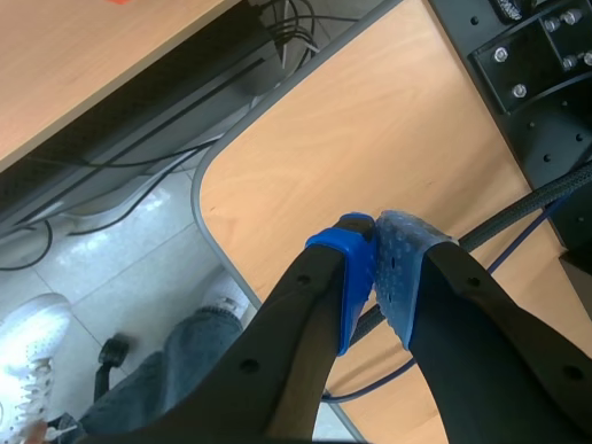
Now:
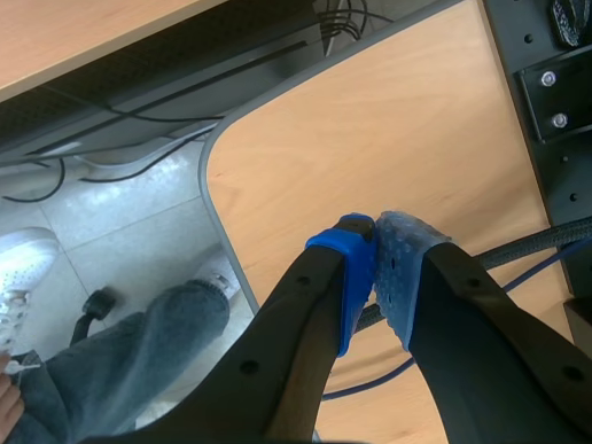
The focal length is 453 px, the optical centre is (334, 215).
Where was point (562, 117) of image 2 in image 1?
[521, 87]
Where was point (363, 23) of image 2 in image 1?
[311, 26]
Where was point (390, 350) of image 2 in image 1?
hidden
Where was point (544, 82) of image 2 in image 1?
[497, 58]
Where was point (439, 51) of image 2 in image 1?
[394, 49]
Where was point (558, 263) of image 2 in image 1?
[545, 221]
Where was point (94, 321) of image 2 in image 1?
[113, 370]
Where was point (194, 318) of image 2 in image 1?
[211, 345]
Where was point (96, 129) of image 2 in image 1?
[77, 185]
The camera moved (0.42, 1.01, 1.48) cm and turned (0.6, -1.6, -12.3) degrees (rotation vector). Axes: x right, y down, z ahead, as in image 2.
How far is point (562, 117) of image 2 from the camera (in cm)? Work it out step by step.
Same point in image 1: (521, 87)
Lens distortion: small
Without the rotation = (521, 87) rotated by (-0.6, 1.6, 12.3) degrees = (558, 135)
Shift in y = 135 − 117 = 18 px
Pixels from centre = 135 − 215 = -80 px
Depth = (focal length × move down − pixels from centre × move ahead) ÷ shift = (453 × 1.01 − (-80) × 1.48) ÷ 18 = (457.53 − (-118.4)) ÷ 18 = 575.93 ÷ 18 = 32.0 cm
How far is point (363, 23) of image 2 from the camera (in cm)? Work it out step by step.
Same point in image 1: (311, 26)
Lens distortion: small
Without the rotation = (311, 26) rotated by (-0.6, 1.6, 12.3) degrees = (364, 32)
Shift in y = 32 − 23 = 9 px, too small to triangulate
Estimated depth ≈ 96.2 cm
